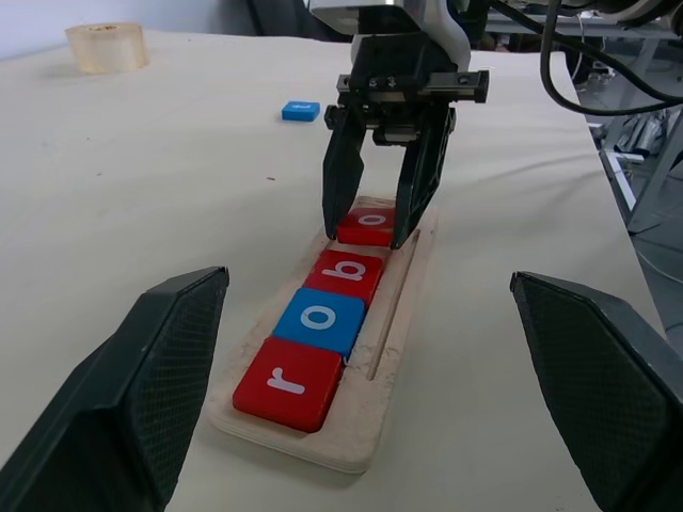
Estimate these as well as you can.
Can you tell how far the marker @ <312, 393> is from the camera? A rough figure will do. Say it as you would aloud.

not visible

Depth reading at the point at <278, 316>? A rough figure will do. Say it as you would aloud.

seventeen centimetres

